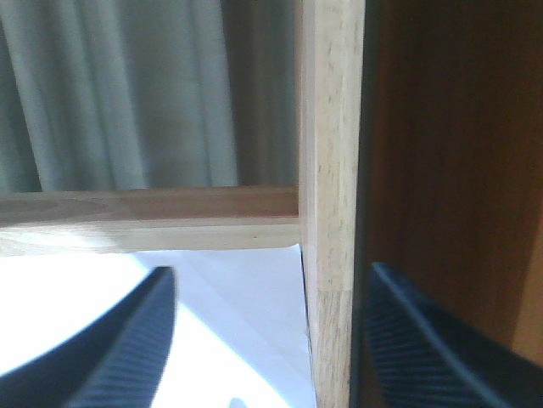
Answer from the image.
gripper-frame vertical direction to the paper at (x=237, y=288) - down
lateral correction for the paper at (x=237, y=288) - left
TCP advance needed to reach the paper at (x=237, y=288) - 17.7 cm
